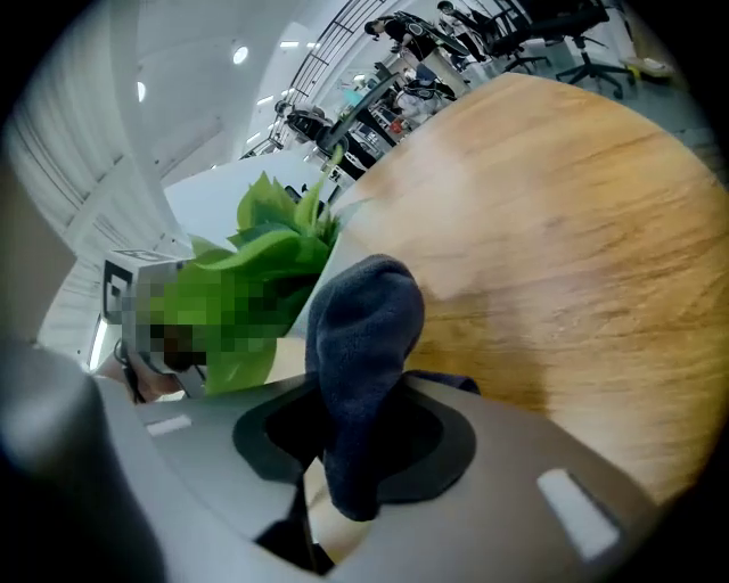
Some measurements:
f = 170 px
Tell me the distance from the viewpoint to the point at 492,325. Roughly is fine. Answer: 0.11 m.
Which sits further from the lens, the point at 400,233 or the point at 267,159? Answer: The point at 267,159.
The point at 469,229 — depth? Roughly is fine. Answer: 0.16 m.
I want to know how far the point at 204,236 is from the camera. Roughly is fine. Answer: 2.52 m.
Tell me how far into the scene the point at 441,204 sits, measured from the camera. Roughly is fine. Answer: 0.22 m.
